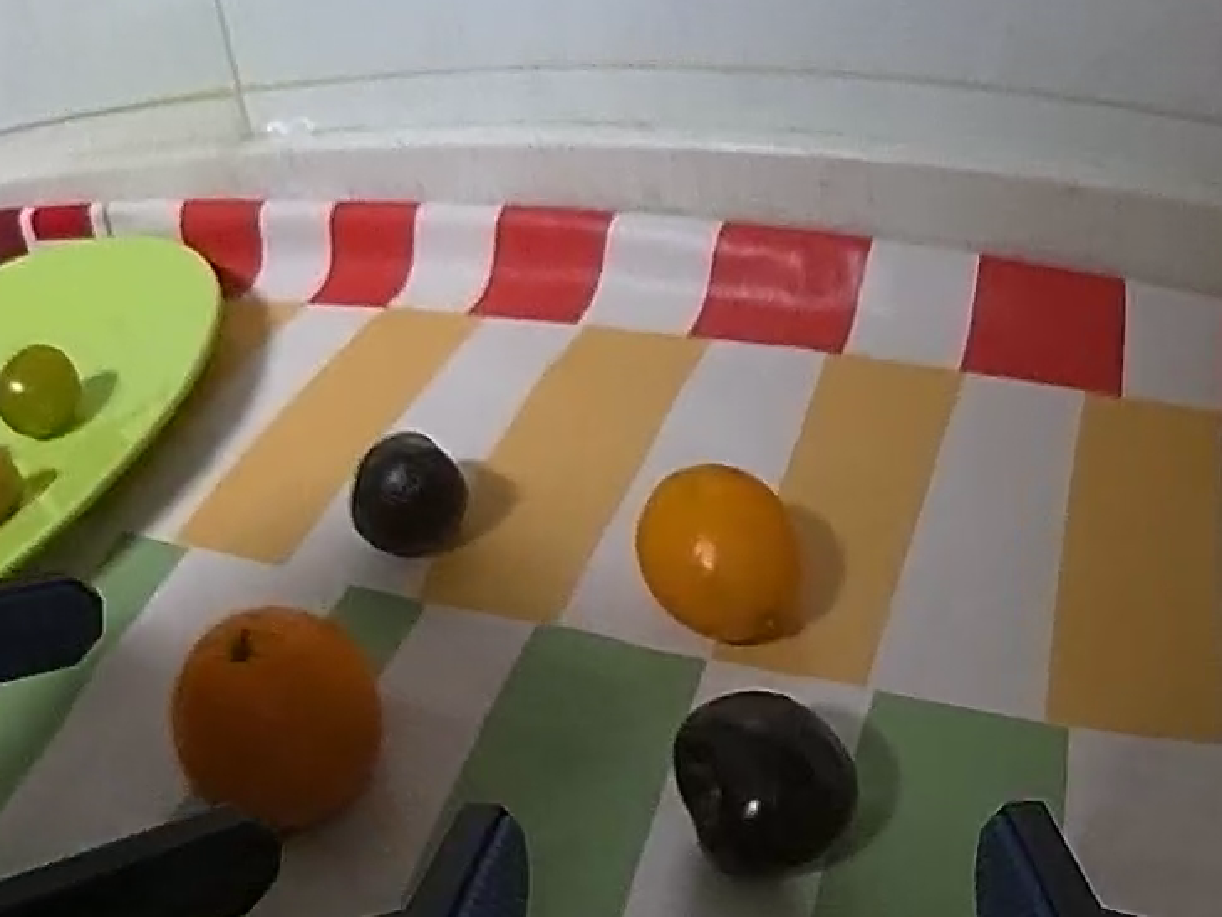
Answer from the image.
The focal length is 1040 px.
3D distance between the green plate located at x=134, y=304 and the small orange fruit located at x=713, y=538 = 23.9 cm
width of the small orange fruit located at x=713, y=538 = 3.0 cm
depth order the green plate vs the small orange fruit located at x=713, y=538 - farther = the green plate
